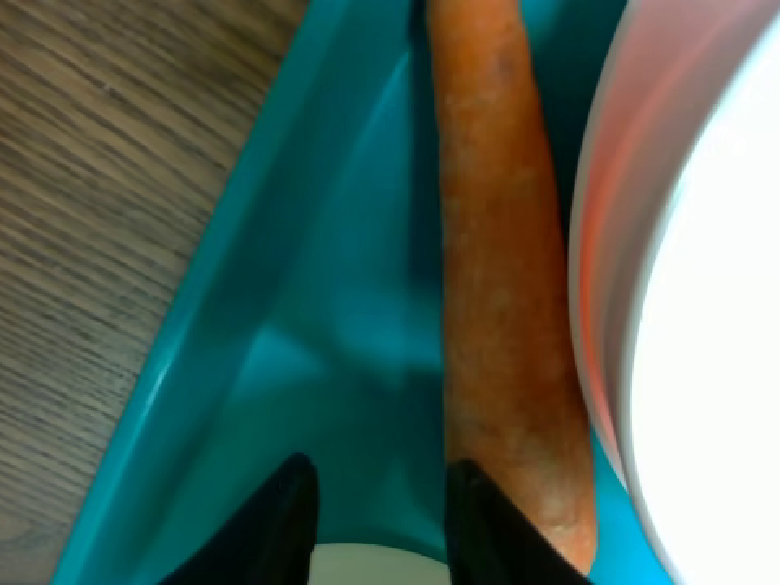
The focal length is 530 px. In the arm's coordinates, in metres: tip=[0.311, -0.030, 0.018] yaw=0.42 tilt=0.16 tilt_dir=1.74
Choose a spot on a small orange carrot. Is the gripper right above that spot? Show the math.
Small orange carrot: pixel (517, 415)
Going straight down, the gripper lands at: (375, 412)
Error right in the image ≈ 0.023 m
Error up in the image ≈ 0.015 m
Image right, in the arm's axes = (cos(yaw), sin(yaw)) = (cos(0.42), sin(0.42)) = (0.913, 0.408)
Image up, in the arm's axes = (-sin(yaw), cos(yaw)) = (-0.408, 0.913)
Move = error right × image right + error up × image up = 0.023 × (0.913, 0.408) + 0.015 × (-0.408, 0.913) = (0.015, 0.023) m
Target = tip + move = (0.311, -0.030) + (0.015, 0.023) = (0.326, -0.007) m
Length of the move = √(0.015² + 0.023²) = 0.027 m
Lined up (within 0.02 m)? 0.027 ≥ 0.02, so no
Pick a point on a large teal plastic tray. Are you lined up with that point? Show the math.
Large teal plastic tray: pixel (293, 366)
Going straight down, the gripper lands at: (375, 412)
Error right in the image ≈ -0.018 m
Error up in the image ≈ 0.011 m
Image right, in the arm's axes = (cos(yaw), sin(yaw)) = (cos(0.42), sin(0.42)) = (0.913, 0.408)
Image up, in the arm's axes = (-sin(yaw), cos(yaw)) = (-0.408, 0.913)
Move = error right × image right + error up × image up = -0.018 × (0.913, 0.408) + 0.011 × (-0.408, 0.913) = (-0.021, 0.003) m
Target = tip + move = (0.311, -0.030) + (-0.021, 0.003) = (0.290, -0.027) m
Length of the move = √((-0.021)² + 0.003²) = 0.021 m
Lined up (within 0.02 m)? 0.021 ≥ 0.02, so no
